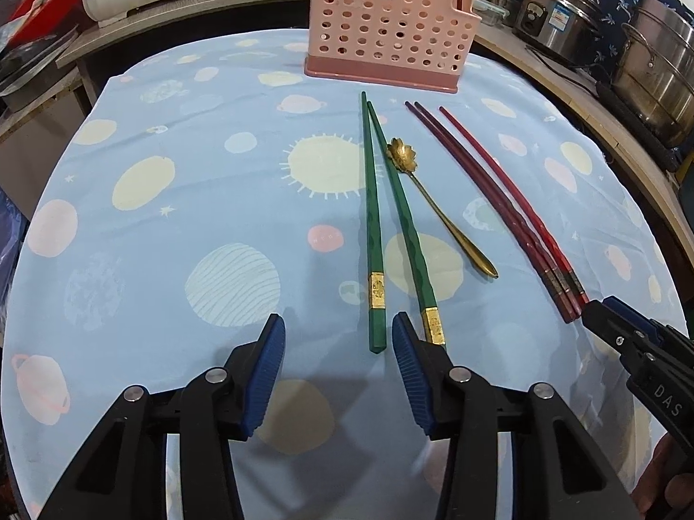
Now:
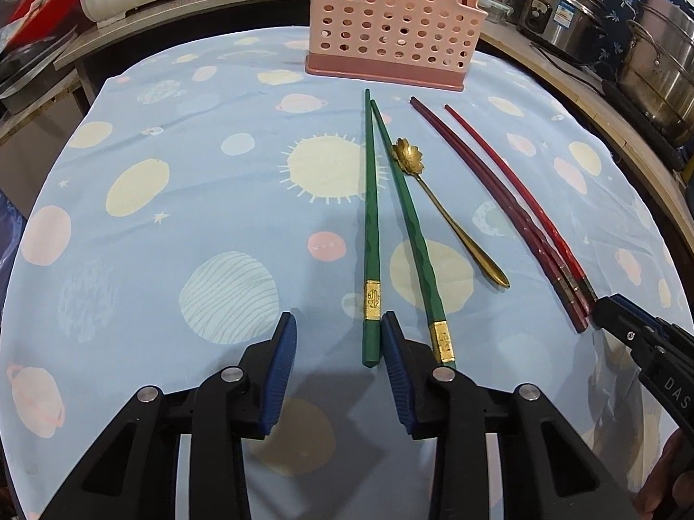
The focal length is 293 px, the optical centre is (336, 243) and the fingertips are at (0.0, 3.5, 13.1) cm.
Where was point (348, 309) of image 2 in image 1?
[345, 296]
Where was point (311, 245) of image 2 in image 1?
[311, 238]
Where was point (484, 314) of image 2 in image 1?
[473, 303]
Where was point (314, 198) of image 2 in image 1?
[313, 193]
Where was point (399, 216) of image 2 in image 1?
[393, 211]
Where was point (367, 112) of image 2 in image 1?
[364, 114]
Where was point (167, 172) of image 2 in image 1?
[173, 169]
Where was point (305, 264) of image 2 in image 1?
[305, 255]
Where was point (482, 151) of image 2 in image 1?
[475, 150]
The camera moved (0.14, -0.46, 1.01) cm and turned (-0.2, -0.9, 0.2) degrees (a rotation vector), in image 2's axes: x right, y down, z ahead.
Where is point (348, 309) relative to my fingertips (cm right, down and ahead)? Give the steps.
In image 1: (345, 296)
Lens distortion: too large to triangulate
Depth by eye ≈ 13.3 cm
Right of the camera = (x - centre x) · depth / focal length = (348 - 336) · 13.3 / 293 = 0.5 cm
Down from the camera = (y - centre y) · depth / focal length = (309 - 243) · 13.3 / 293 = 3.0 cm
Offset = (right, down, depth) - fingertips = (0.5, 3.0, 13.3) - (0.0, 3.5, 13.1) = (0.5, -0.5, 0.2) cm
Between the fingers? yes
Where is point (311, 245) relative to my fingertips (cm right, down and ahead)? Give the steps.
In image 1: (311, 238)
Lens distortion: small
With the camera's turn undone = (311, 238) rotated by (0.2, 0.9, -0.2) degrees = (316, 237)
Parallax in y = 237 - 245 = -8 px, too small to triangulate
Depth by eye ≈ 15.1 cm
Right of the camera = (x - centre x) · depth / focal length = (311 - 336) · 15.1 / 293 = -1.3 cm
Down from the camera = (y - centre y) · depth / focal length = (245 - 243) · 15.1 / 293 = 0.1 cm
Offset = (right, down, depth) - fingertips = (-1.3, 0.1, 15.1) - (0.0, 3.5, 13.1) = (-1.3, -3.4, 2.0) cm
Between the fingers? no
